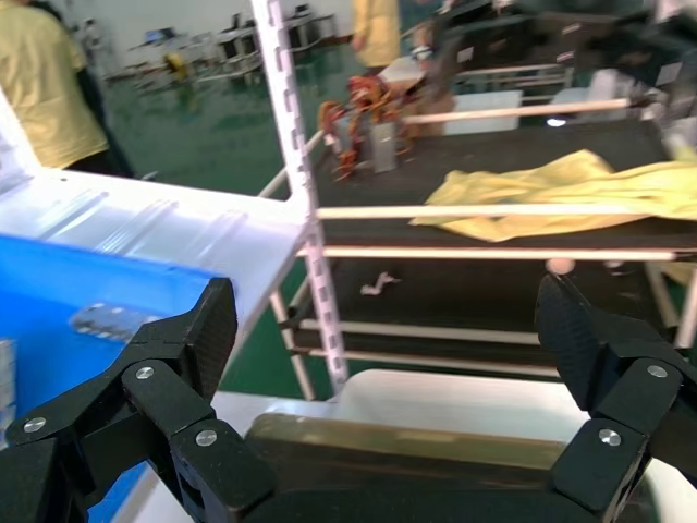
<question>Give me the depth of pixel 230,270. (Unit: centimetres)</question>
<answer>57.9</answer>
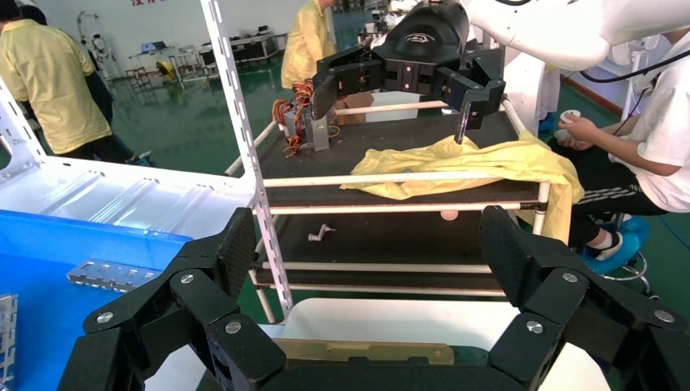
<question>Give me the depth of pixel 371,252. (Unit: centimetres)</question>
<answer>154.4</answer>
